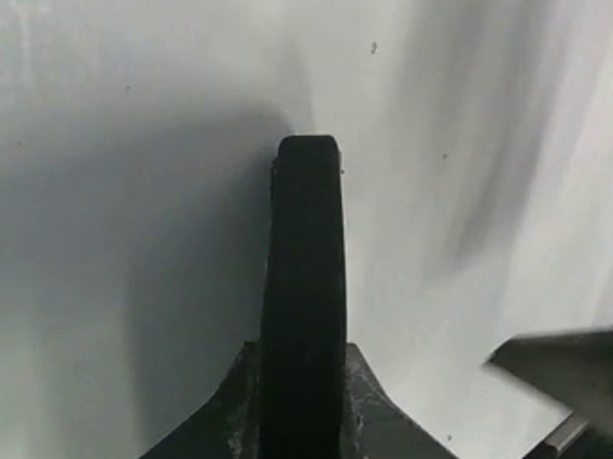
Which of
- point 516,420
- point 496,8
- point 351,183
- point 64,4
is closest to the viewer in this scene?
point 64,4

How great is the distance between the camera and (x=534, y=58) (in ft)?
0.737

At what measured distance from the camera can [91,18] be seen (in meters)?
0.109

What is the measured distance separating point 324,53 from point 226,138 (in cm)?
3.0

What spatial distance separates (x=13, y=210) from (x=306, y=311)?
4.9 cm

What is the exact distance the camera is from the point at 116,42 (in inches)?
4.49

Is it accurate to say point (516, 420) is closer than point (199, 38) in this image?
No

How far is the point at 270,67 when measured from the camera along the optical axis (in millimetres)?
141

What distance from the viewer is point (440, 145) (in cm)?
20.0

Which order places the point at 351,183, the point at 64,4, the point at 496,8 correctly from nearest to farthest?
the point at 64,4 → the point at 351,183 → the point at 496,8

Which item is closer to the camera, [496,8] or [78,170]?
[78,170]

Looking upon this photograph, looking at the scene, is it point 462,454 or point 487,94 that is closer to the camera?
point 487,94

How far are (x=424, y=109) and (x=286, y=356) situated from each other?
0.356 ft

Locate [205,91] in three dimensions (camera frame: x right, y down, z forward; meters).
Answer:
(-0.019, -0.025, 0.131)

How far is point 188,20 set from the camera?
0.402 ft

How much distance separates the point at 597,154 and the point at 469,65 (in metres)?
0.133

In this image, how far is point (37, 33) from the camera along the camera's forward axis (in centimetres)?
10.4

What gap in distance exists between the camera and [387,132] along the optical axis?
0.586 feet

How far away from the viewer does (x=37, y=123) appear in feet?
0.356

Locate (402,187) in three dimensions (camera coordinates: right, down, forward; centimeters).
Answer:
(2.6, -1.2, 19.3)

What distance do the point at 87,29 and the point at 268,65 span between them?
40mm

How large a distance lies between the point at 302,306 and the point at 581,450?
0.437m

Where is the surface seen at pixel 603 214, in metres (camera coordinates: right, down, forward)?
(0.143, -0.008, 0.340)
